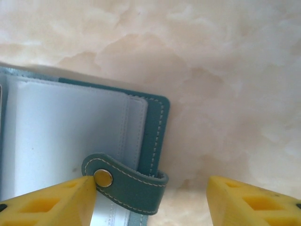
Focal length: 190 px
Operator: From where the fingers are now, what move reaches the snap strap at <124, 181>? Give all three directions.
Robot: 0.5 in left; 0.2 in up; 0.0 in back
